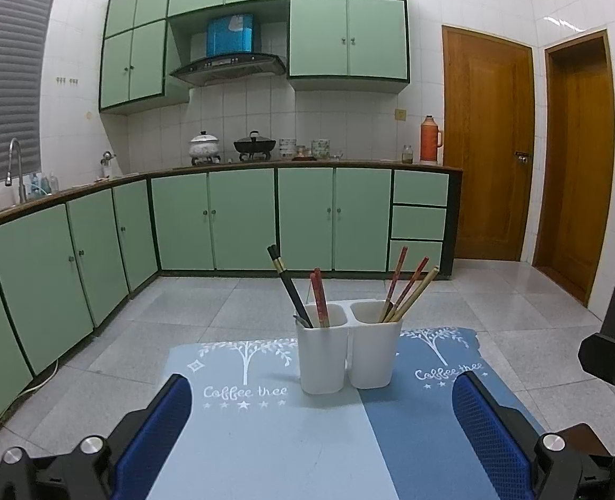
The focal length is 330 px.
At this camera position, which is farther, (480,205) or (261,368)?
(480,205)

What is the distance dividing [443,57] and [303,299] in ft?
7.206

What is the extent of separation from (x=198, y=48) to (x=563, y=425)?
133.06 inches

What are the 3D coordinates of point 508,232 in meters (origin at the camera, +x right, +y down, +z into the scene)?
(1.801, -0.199, 2.529)

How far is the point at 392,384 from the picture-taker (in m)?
0.471

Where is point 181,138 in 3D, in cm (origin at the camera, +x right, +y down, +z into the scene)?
(-107.3, -96.7, 251.7)

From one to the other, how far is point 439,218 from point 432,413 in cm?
181.4

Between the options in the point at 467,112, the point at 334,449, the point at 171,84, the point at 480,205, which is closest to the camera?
the point at 334,449

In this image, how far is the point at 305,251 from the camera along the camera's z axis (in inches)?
85.80

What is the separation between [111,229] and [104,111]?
3.910ft

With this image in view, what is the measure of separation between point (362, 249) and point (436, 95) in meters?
1.424

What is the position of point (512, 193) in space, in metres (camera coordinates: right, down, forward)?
(1.782, -0.539, 2.424)

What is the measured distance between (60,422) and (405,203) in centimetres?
219.3

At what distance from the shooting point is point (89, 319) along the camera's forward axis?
4.702ft

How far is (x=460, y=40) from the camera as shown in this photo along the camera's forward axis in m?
2.076

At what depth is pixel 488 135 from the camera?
230.4 centimetres

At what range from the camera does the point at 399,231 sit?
207.2cm

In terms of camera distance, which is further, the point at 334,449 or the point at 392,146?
the point at 392,146

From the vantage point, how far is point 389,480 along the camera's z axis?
0.984 feet

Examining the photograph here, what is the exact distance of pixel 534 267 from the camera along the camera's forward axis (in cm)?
240.8

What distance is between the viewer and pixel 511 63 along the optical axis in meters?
2.070

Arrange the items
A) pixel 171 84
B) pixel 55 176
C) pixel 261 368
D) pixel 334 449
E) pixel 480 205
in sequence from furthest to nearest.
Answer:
pixel 480 205 → pixel 171 84 → pixel 55 176 → pixel 261 368 → pixel 334 449

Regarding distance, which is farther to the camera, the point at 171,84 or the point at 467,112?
the point at 467,112
